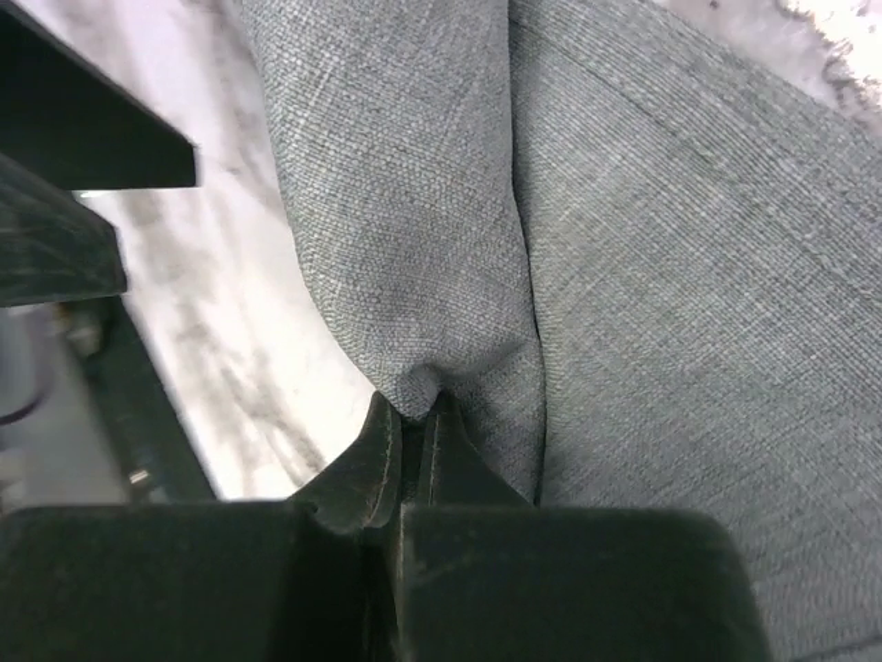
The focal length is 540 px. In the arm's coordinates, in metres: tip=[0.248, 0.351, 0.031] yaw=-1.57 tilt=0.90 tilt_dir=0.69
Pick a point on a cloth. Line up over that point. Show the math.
Cloth: pixel (686, 247)
Spot straight below the gripper: (458, 390)
Gap right in the image ≈ 0.061 m
Gap up in the image ≈ 0.045 m
Image right, in the arm's axes = (cos(yaw), sin(yaw)) = (cos(-1.57), sin(-1.57)) = (0.001, -1.000)
Image up, in the arm's axes = (-sin(yaw), cos(yaw)) = (1.000, 0.001)
Move = gap right × image right + gap up × image up = 0.061 × (0.001, -1.000) + 0.045 × (1.000, 0.001) = (0.045, -0.061) m
Goal = tip + move = (0.248, 0.351) + (0.045, -0.061) = (0.293, 0.290) m
Length of the move = √(0.045² + (-0.061)²) = 0.076 m
Lined up already (within 0.02 m)? 0.076 ≥ 0.02, so no
